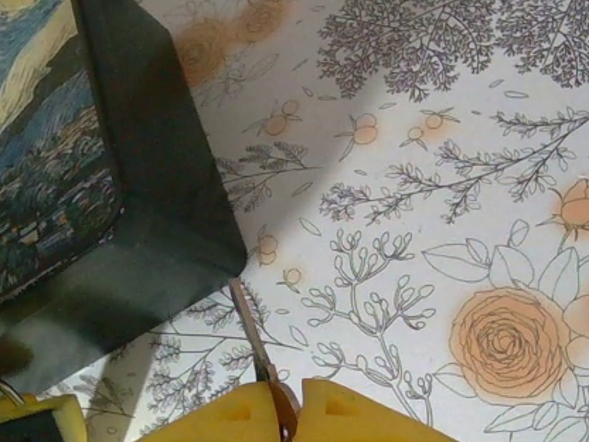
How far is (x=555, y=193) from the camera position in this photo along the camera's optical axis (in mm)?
205

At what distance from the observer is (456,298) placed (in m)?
0.210

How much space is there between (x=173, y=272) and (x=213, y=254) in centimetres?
1.8

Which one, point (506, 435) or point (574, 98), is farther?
point (574, 98)

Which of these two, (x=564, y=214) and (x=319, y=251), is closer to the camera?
(x=564, y=214)

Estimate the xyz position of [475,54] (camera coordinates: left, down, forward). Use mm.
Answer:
(-76, -71, 234)

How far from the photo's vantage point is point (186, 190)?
22.6 cm

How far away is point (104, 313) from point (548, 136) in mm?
190

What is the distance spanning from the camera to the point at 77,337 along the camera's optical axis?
24.0 cm

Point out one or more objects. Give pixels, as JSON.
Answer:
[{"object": "thin silvery key", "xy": [248, 323]}]

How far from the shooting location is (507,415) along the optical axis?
7.56 inches

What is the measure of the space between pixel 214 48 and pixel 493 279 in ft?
0.635

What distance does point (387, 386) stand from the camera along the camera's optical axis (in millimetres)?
213

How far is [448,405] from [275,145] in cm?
13.8

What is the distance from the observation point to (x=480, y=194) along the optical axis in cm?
21.7

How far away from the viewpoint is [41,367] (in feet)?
0.835

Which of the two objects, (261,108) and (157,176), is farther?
(261,108)

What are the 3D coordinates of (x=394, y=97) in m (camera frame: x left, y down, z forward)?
(-0.044, -0.055, 0.246)
